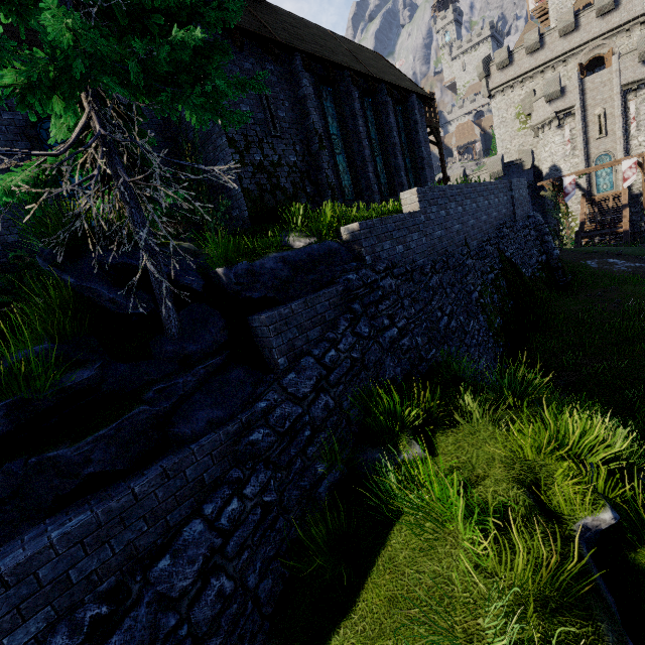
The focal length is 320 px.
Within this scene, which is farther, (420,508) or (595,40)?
(595,40)

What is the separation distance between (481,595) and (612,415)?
8.99m

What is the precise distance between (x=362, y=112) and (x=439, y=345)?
470 inches

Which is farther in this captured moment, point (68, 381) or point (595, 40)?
point (595, 40)

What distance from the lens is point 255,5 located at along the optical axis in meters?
12.0

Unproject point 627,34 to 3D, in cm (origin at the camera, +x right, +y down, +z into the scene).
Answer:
(2960, -2794, 3131)

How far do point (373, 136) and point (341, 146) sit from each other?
9.40 feet

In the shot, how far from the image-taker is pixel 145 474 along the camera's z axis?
389 centimetres

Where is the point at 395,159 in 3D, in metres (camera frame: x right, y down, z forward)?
(3.73, -8.32, 16.48)

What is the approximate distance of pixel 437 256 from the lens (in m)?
9.66

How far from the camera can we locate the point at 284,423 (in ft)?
16.3

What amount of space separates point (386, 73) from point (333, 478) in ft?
64.6

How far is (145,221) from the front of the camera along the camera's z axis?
15.5 ft

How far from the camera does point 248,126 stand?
34.3ft

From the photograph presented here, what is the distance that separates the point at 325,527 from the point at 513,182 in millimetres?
17786

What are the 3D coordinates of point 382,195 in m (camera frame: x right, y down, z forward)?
(2.87, -6.10, 15.44)

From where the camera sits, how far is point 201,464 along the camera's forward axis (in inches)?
167

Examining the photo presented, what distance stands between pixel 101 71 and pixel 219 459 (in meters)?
4.85

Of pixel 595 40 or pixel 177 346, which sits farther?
pixel 595 40

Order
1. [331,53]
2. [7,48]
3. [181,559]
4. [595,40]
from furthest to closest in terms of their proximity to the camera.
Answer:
[595,40] > [331,53] > [181,559] > [7,48]

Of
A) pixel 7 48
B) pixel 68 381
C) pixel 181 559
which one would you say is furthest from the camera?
pixel 68 381

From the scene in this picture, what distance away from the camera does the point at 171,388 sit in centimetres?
451

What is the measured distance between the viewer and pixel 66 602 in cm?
321
